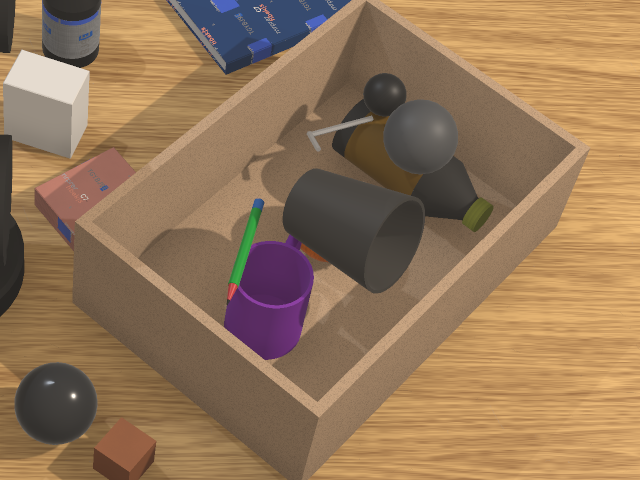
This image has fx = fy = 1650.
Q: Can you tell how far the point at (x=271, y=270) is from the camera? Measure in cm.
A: 143 centimeters or so.
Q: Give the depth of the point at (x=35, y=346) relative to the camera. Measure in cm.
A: I'd estimate 141 centimeters.
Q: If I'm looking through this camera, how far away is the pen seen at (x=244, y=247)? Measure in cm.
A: The camera is 138 centimeters from the pen seen at (x=244, y=247).
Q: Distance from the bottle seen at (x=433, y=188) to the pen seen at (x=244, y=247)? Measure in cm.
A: They're about 21 centimeters apart.
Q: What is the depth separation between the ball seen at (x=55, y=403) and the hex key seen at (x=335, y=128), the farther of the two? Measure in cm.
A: 20 centimeters behind.
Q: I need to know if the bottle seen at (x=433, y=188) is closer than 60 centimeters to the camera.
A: no
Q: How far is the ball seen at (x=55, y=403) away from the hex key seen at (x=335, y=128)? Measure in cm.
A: approx 38 centimeters
